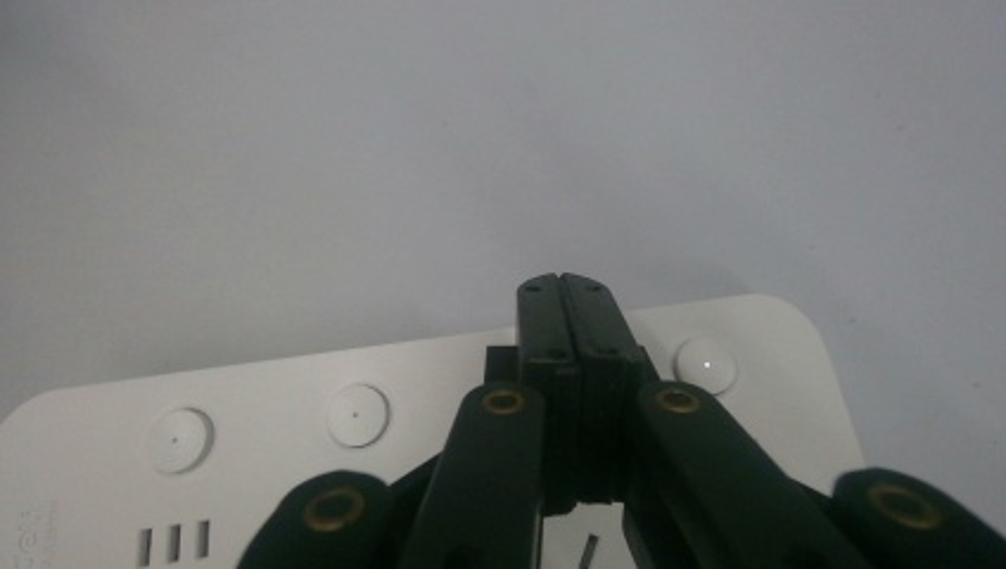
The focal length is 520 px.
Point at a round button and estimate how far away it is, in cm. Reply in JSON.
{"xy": [357, 408], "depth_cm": 12.2}
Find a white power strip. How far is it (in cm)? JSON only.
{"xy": [153, 463], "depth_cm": 11.8}
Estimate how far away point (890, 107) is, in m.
0.19
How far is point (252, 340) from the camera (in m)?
0.16
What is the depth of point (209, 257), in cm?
16.8
